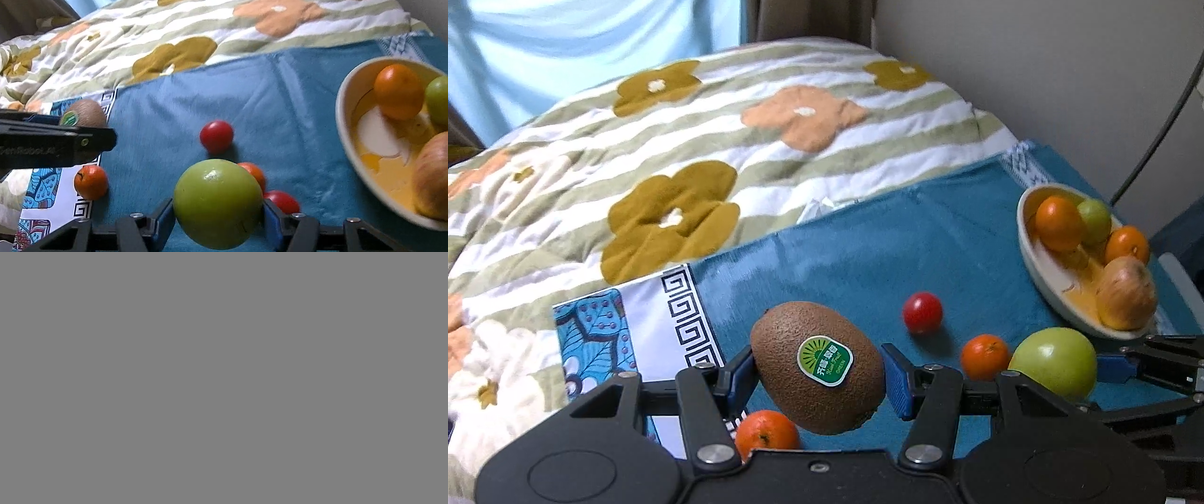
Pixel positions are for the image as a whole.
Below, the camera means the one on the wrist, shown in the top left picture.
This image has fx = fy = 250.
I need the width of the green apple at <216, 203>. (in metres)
0.047
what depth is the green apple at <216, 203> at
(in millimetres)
117
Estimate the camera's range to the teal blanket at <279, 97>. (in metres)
0.274
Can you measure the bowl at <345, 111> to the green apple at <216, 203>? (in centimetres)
16.0
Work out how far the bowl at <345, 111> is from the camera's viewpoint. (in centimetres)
20.8
